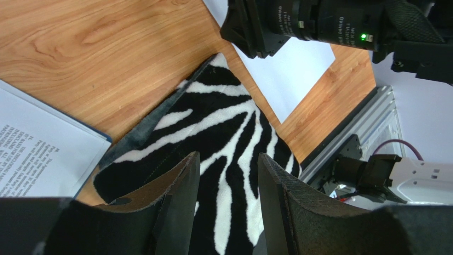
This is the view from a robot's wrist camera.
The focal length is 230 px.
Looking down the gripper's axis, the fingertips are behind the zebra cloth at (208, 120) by 0.12 meters.
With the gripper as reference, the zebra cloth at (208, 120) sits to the left.
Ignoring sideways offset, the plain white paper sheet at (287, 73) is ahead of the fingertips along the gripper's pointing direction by 0.28 meters.
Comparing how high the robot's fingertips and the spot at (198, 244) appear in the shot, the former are higher.
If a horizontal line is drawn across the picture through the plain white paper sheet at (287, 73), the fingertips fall below it.
